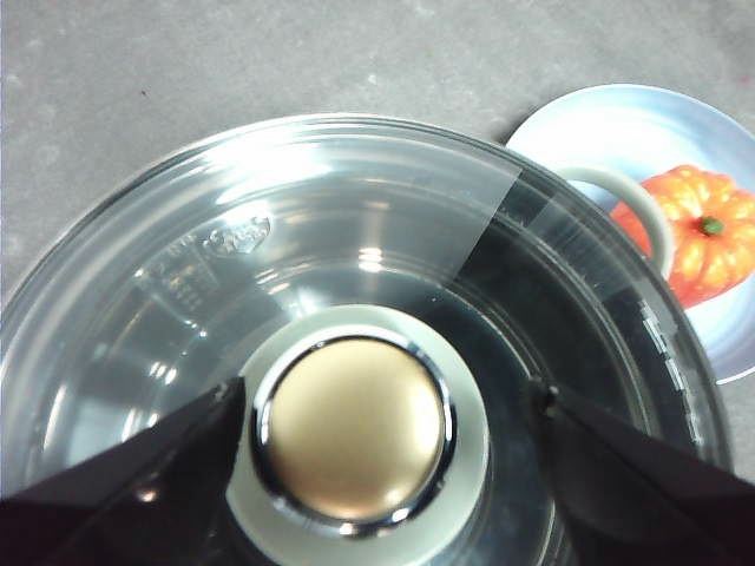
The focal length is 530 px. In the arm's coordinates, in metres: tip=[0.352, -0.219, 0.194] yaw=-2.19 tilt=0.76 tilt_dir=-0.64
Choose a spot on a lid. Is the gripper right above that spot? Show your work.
Lid: at (284, 242)
Spot straight below the gripper: (385, 392)
Offset right in the image: about -0.040 m
Offset up in the image: about 0.073 m
Image right, in the arm's axes = (cos(yaw), sin(yaw)) = (cos(-2.19), sin(-2.19)) = (-0.580, -0.814)
Image up, in the arm's axes = (-sin(yaw), cos(yaw)) = (0.814, -0.580)
Move = offset right * image right + offset up * image up = -0.040 * (-0.580, -0.814) + 0.073 * (0.814, -0.580) = (0.083, -0.010) m
Target = tip + move = (0.352, -0.219) + (0.083, -0.010) = (0.435, -0.229) m
Length of the move = sqrt(0.083^2 + (-0.010)^2) = 0.084 m
Lined up (within 0.02 m)? 0.084 >= 0.02, so no
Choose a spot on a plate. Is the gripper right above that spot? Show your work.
Plate: at (638, 130)
Spot straight below the gripper: (385, 392)
Offset right in the image: about 0.179 m
Offset up in the image: about 0.219 m
Image right, in the arm's axes = (cos(yaw), sin(yaw)) = (cos(-2.19), sin(-2.19)) = (-0.580, -0.814)
Image up, in the arm's axes = (-sin(yaw), cos(yaw)) = (0.814, -0.580)
Move = offset right * image right + offset up * image up = 0.179 * (-0.580, -0.814) + 0.219 * (0.814, -0.580) = (0.074, -0.273) m
Target = tip + move = (0.352, -0.219) + (0.074, -0.273) = (0.426, -0.492) m
Length of the move = sqrt(0.074^2 + (-0.273)^2) = 0.283 m
Lined up (within 0.02 m)? 0.283 >= 0.02, so no
